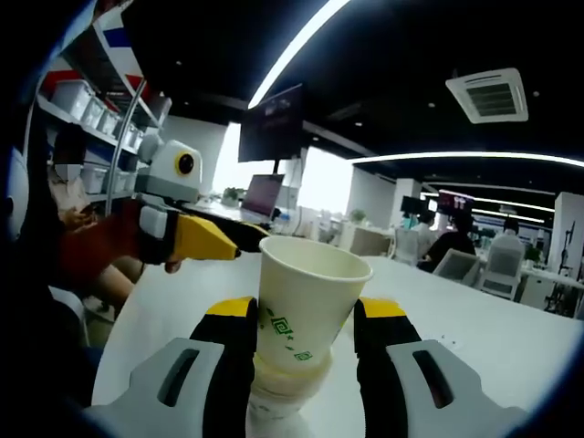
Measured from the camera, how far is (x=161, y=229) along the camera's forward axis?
11.3 centimetres

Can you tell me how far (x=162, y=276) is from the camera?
0.35 meters

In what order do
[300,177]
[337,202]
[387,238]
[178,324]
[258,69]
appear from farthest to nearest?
[337,202], [300,177], [387,238], [258,69], [178,324]

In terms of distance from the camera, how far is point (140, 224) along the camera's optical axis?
112 millimetres

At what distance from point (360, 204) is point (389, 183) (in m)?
1.69

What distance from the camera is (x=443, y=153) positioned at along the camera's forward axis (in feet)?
10.36

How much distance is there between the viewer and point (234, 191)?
292.6 centimetres

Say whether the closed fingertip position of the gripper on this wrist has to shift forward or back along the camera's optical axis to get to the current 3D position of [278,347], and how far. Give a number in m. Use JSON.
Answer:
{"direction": "back", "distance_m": 0.033}

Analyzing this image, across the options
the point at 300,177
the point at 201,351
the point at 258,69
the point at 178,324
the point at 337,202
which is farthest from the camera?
the point at 337,202

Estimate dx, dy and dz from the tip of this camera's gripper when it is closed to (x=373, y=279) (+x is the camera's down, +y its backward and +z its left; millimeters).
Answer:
(205, -555, -261)

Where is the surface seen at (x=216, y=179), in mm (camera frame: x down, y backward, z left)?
(-828, -4436, 2162)

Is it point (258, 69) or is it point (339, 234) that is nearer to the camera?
point (258, 69)

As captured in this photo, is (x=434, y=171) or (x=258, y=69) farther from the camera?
(x=434, y=171)

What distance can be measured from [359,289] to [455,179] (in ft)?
22.75

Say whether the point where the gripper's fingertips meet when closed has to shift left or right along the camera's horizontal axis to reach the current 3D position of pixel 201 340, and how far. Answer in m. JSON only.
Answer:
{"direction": "left", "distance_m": 0.053}

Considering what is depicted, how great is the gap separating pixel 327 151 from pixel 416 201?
3154mm

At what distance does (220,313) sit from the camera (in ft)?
0.26

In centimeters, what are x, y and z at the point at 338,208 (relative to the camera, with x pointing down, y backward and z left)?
(-12.9, -615.6, -111.4)

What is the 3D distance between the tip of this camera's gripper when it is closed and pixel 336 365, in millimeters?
210

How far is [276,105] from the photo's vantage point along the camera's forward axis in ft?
2.82

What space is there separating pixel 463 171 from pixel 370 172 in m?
3.32

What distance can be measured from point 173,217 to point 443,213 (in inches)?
128.14

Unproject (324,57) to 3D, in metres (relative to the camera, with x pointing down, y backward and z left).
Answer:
(-2.083, -1.980, -0.282)

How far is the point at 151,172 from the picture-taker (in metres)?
0.15

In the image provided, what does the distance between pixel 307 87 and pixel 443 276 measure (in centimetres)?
332.8

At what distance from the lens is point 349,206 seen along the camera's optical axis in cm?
627.3

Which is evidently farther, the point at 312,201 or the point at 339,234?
the point at 312,201
